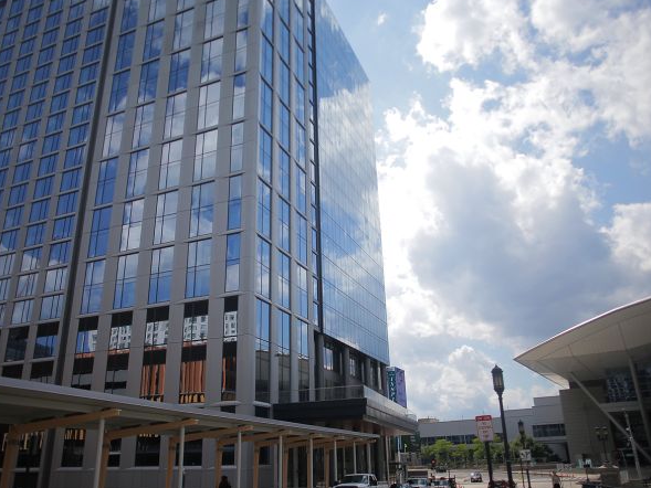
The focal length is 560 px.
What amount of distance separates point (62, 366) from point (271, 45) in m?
35.9

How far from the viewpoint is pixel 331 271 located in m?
61.0

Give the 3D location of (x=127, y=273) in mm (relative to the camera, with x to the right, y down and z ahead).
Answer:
(-17399, 2579, 48673)

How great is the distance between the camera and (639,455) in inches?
2605

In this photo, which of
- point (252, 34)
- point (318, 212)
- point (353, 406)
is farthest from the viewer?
point (318, 212)

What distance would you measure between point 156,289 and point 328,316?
18.8m

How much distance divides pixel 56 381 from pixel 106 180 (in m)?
19.2

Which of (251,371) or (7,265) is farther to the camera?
(7,265)

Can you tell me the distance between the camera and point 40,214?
60028 mm

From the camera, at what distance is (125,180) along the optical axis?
52.6 m

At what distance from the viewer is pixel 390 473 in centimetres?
6513

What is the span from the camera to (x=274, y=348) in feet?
149

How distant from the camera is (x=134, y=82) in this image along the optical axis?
56556 mm

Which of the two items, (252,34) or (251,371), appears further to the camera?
(252,34)

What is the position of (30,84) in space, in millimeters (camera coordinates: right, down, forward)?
(-36973, -19997, 69114)

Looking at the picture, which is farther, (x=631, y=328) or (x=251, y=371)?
(x=631, y=328)

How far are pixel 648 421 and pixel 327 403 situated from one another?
145 feet

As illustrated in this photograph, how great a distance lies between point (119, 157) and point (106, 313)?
613 inches

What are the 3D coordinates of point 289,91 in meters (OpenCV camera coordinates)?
(-3.79, -15.87, 57.59)

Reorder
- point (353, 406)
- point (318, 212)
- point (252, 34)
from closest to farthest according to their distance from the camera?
point (353, 406) → point (252, 34) → point (318, 212)

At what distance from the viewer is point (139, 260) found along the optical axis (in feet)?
158

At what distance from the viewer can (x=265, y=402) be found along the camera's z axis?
4232 cm

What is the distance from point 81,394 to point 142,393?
3024 centimetres
